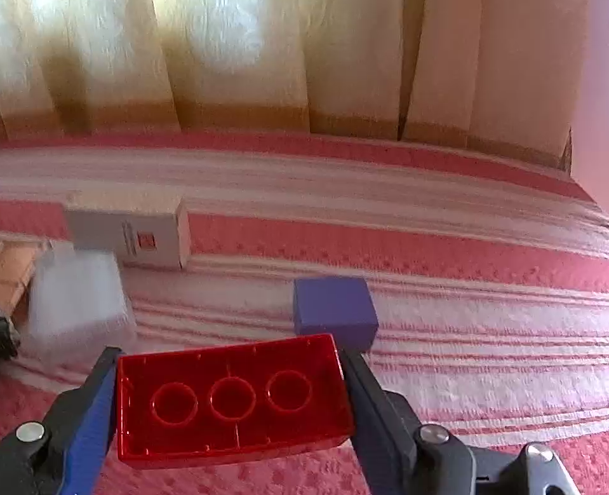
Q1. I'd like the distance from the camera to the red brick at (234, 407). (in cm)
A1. approx. 9.8 centimeters

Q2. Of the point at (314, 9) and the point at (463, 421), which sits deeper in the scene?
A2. the point at (314, 9)

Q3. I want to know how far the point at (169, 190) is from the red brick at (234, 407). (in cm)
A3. approx. 25.4 centimeters

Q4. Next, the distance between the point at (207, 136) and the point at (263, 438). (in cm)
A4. approx. 38.1 centimeters

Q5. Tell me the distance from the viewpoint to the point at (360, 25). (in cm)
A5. approx. 36.1 centimeters

